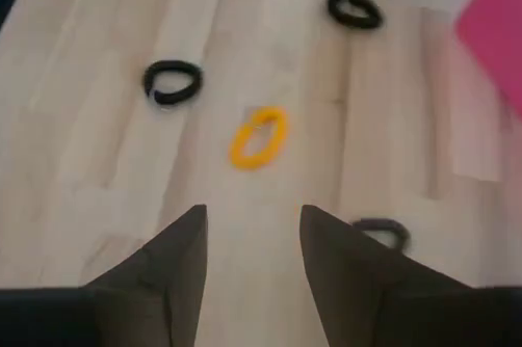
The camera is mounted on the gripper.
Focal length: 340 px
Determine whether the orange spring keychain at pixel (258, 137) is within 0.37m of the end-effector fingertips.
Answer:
Yes.
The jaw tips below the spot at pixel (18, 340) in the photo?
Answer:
No.
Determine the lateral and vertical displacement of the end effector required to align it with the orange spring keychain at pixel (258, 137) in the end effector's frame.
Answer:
Right: 0.018m, then down: 0.026m.
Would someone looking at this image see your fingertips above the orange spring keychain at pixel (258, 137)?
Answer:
No.
